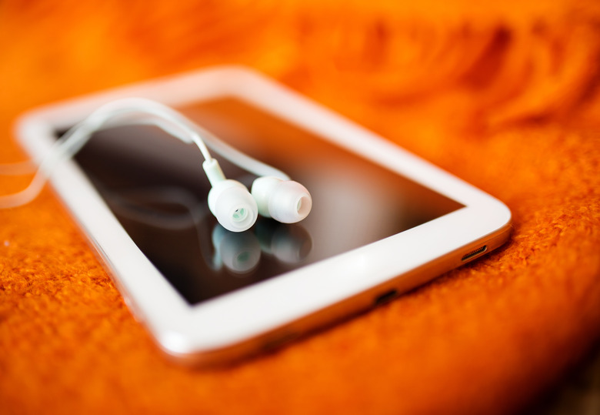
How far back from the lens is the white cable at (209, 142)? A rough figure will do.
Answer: 24cm
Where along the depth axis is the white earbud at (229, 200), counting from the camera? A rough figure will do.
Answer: 19cm
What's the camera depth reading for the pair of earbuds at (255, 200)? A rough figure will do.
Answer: 20cm
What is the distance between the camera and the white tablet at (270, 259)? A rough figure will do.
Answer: 19cm
